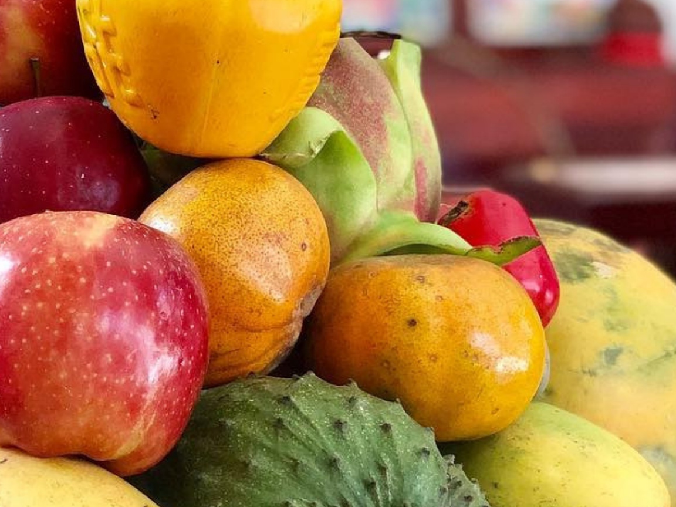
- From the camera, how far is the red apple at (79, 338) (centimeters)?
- From the viewpoint of this photo, the red apple at (79, 338) is 69.7cm away.
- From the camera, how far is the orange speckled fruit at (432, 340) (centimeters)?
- From the viewpoint of this photo, the orange speckled fruit at (432, 340) is 76.5cm away.
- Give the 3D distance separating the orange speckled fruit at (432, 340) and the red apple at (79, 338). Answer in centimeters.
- A string stretched from the orange speckled fruit at (432, 340) to the red apple at (79, 338) would measure 13.1cm.
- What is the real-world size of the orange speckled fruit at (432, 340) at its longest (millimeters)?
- The overall length of the orange speckled fruit at (432, 340) works out to 77mm.
